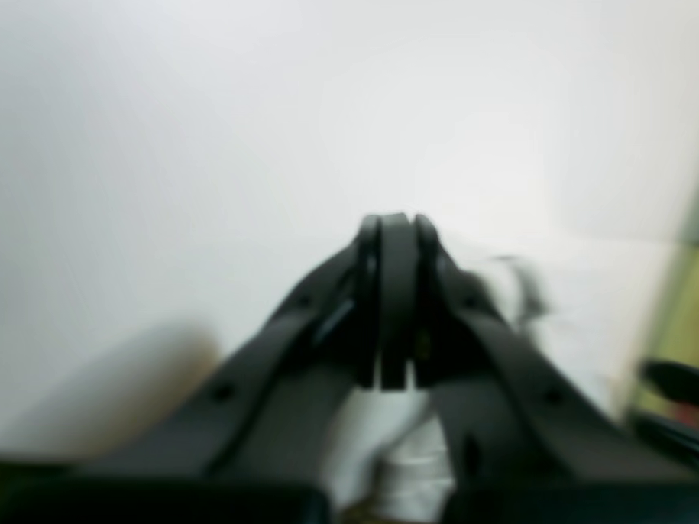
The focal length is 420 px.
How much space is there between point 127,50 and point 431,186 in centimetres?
14.1

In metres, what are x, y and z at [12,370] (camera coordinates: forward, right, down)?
(0.133, -0.100, 0.032)

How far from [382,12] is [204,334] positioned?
153 mm

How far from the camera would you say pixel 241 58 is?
0.152 meters

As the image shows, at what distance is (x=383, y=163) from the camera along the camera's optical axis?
0.643 feet

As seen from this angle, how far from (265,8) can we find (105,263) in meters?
0.105

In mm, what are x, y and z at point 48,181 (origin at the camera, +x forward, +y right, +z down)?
(130, -88, -24)

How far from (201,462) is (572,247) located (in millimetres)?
337

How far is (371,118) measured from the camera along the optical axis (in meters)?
0.187

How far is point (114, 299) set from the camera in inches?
5.71

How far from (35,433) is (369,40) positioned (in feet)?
0.617

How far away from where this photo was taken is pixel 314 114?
0.563ft

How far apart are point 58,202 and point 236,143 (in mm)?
58

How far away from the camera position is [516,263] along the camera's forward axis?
277 mm

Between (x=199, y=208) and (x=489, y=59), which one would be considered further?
(x=489, y=59)

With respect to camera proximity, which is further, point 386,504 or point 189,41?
point 386,504

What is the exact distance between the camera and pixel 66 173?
0.433 ft

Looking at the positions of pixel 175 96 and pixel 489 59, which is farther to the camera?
pixel 489 59

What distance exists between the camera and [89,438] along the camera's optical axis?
5.87 inches

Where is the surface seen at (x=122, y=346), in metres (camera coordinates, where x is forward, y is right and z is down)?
(0.149, -0.077, 0.029)

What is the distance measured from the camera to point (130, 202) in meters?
0.142
